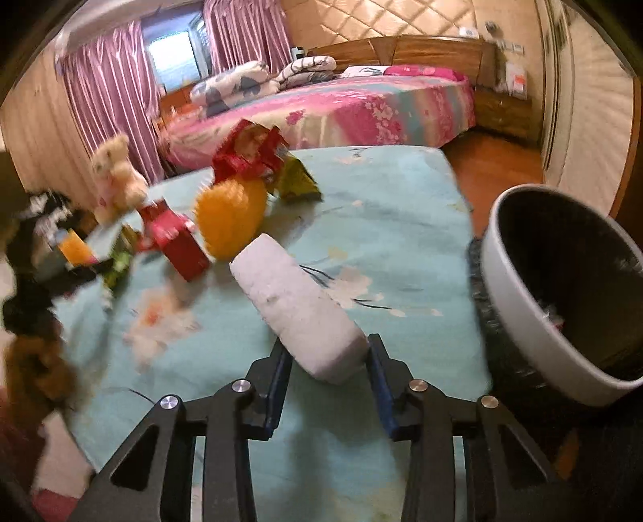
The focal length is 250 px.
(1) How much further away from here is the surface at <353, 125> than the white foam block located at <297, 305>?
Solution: 56.3 centimetres
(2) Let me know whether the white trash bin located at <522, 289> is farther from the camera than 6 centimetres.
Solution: yes
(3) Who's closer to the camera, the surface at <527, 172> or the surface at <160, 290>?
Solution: the surface at <160, 290>
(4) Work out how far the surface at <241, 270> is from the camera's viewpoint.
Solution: 11.8 centimetres
